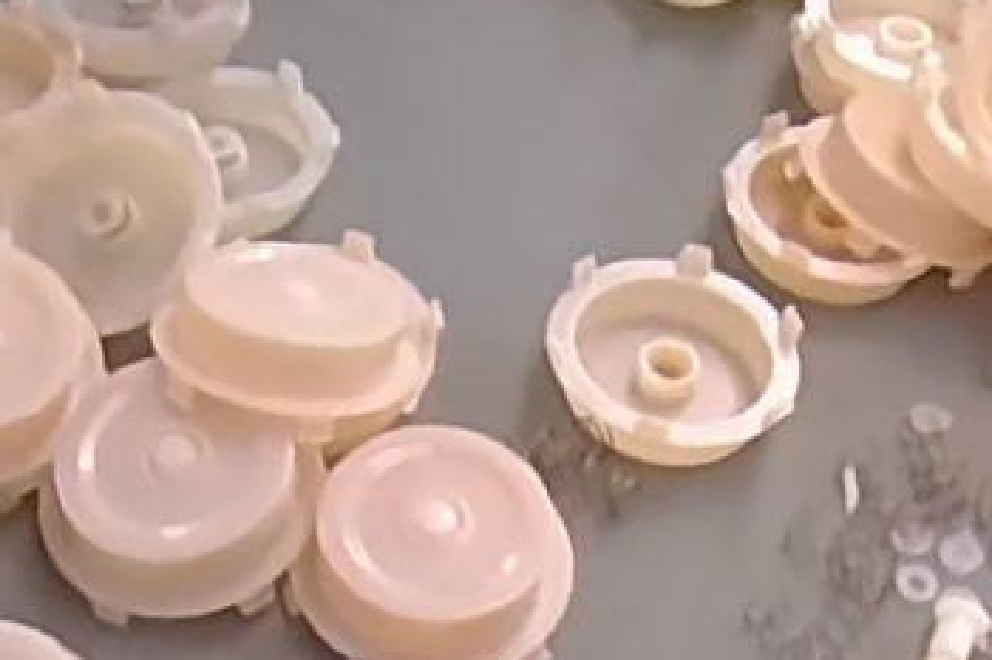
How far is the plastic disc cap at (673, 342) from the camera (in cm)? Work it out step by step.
Opposite edges: (545, 351), (800, 351)
Physical span ≈ 6.0 cm
Span in the image = 800 - 545 = 255 px
Focal length ≈ 1660 px
Depth = focal length · physical span / span in the image = 1660 · 6.0 / 255 = 39.1 cm
